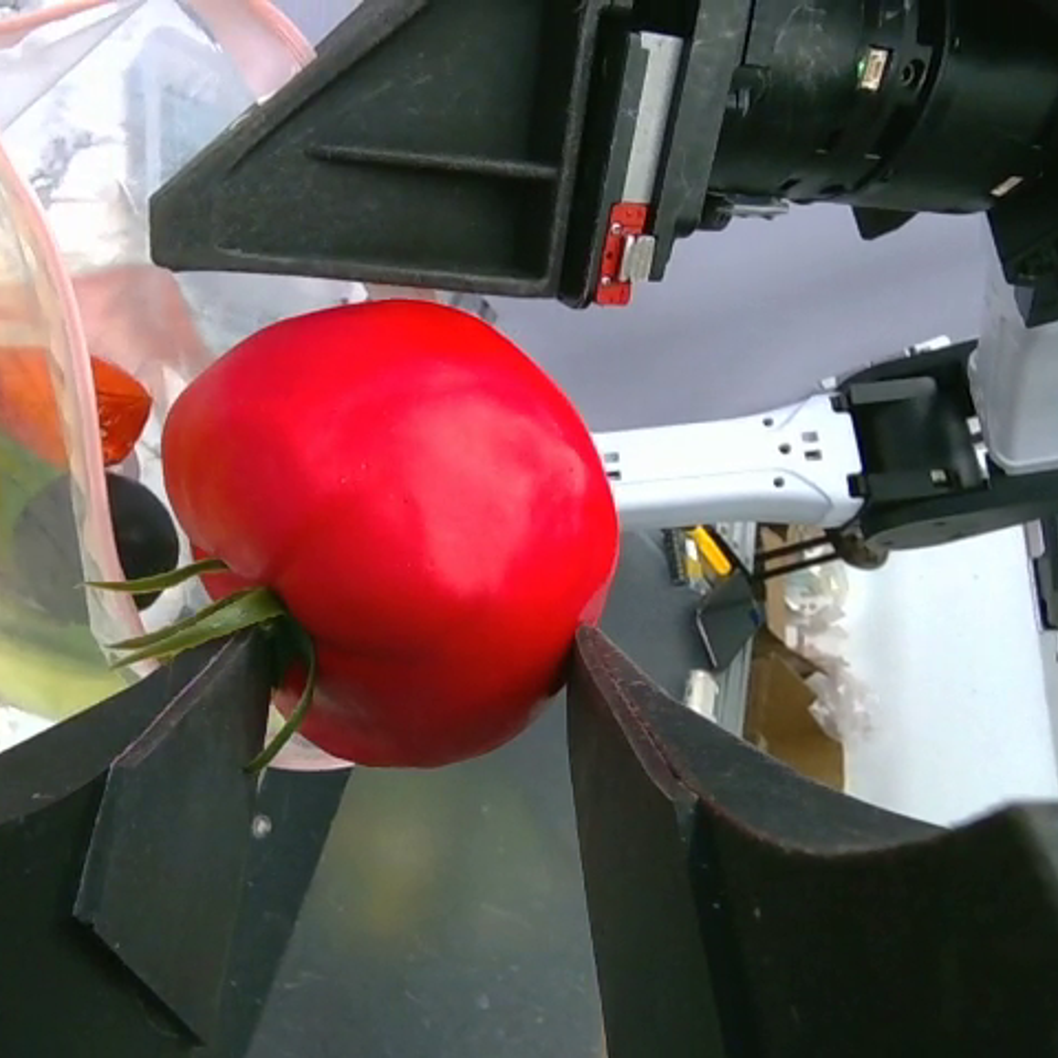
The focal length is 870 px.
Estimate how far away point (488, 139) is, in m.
0.172
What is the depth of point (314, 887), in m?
0.511
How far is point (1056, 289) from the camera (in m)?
0.236
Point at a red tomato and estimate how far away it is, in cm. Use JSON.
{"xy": [378, 461], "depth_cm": 12.4}
